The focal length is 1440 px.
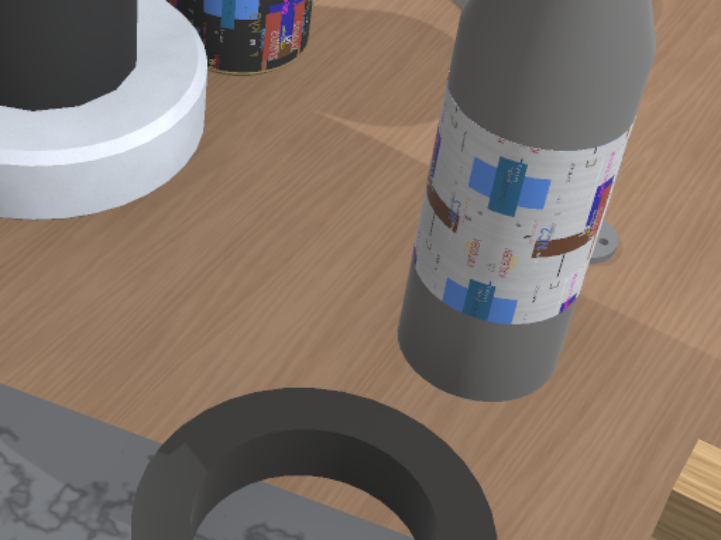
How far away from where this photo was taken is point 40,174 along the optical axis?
0.54 m

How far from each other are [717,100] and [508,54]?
0.896 feet

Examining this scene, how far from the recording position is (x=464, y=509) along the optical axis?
451mm

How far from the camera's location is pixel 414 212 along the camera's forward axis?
58.9 centimetres

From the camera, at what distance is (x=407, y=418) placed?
0.48 m

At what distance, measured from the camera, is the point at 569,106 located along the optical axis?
42.9 cm

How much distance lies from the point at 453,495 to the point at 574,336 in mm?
116

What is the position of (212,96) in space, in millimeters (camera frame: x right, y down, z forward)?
(-65, -76, 630)

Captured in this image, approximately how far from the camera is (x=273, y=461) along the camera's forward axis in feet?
1.56

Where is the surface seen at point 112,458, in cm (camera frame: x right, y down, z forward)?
(-8.3, 6.3, 47.8)

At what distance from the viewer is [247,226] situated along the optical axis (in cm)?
57.1

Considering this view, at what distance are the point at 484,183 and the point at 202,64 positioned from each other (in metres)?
0.18

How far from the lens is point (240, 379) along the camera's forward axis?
1.678 feet

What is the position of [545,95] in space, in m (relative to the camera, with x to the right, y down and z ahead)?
(0.054, -0.051, 0.427)

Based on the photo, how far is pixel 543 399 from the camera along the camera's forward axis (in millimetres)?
523
